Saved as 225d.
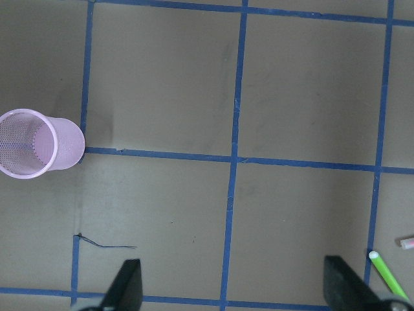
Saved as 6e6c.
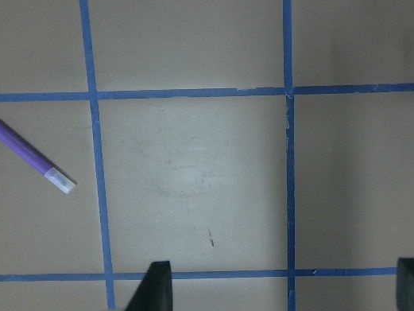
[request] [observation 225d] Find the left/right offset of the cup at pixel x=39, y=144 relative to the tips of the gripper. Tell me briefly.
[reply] 11.1 in to the left, approximately.
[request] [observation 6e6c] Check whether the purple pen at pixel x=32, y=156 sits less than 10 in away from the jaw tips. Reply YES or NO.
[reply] NO
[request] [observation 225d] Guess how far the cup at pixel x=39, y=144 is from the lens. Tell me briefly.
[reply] Approximately 18.8 in.
